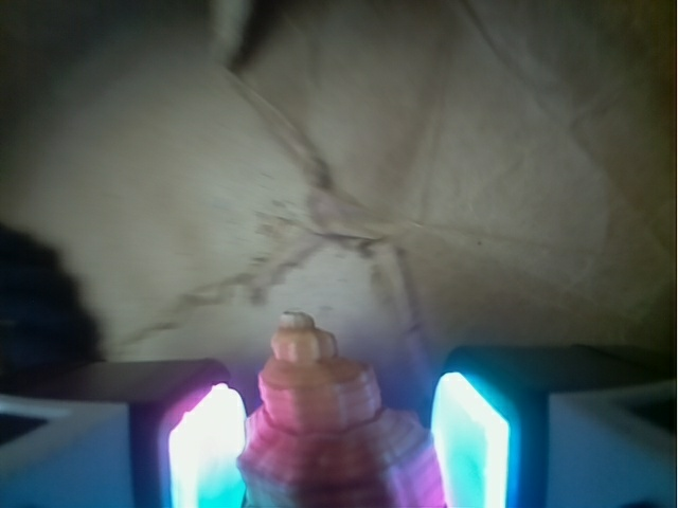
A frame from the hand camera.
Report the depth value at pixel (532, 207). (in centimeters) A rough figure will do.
roughly 8cm
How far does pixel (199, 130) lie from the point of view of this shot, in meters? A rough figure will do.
roughly 0.08m
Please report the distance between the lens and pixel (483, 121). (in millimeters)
roughly 75mm
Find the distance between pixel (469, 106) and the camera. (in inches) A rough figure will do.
roughly 3in
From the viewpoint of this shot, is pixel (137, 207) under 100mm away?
yes
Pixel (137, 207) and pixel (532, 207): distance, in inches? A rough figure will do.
roughly 4in
